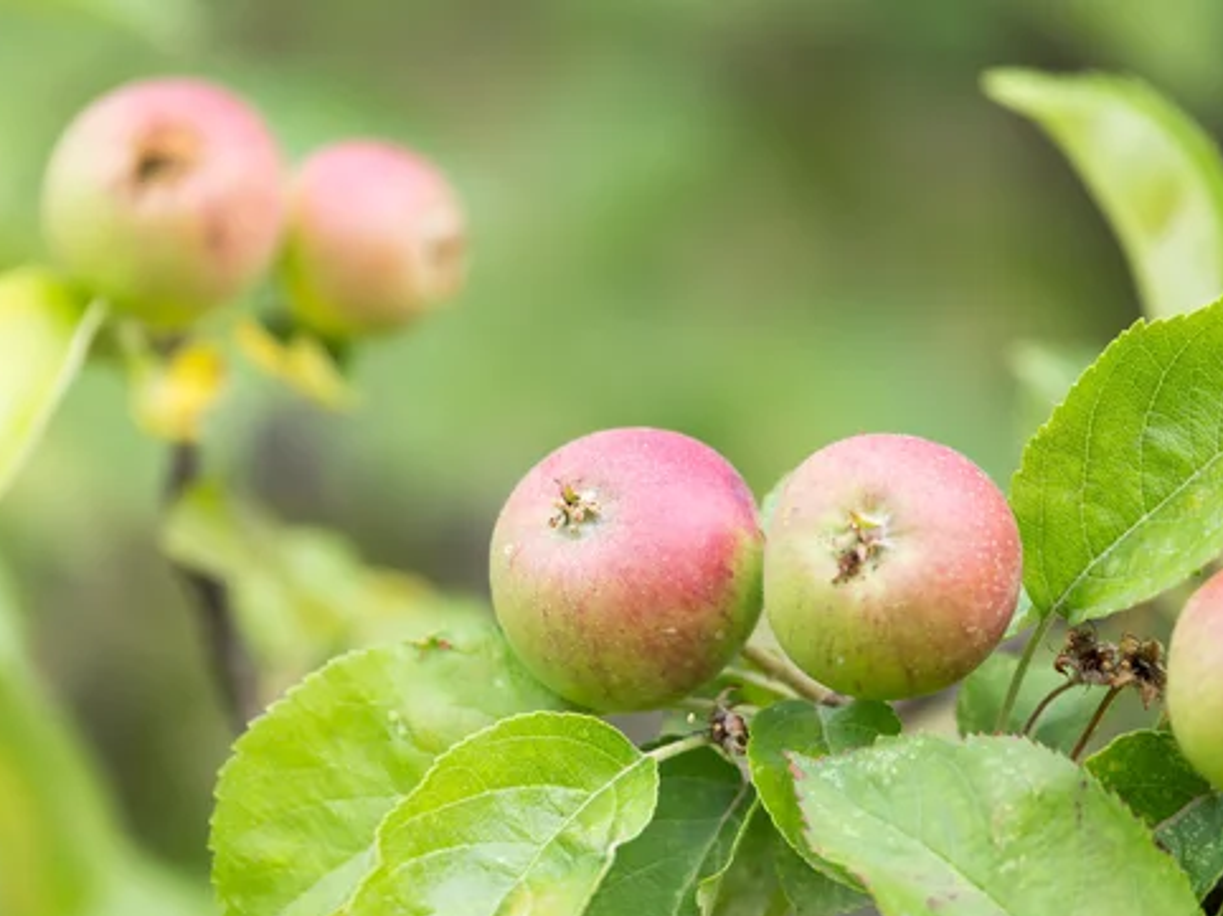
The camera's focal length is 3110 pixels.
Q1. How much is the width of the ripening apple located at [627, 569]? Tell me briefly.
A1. Roughly 4.3 centimetres.

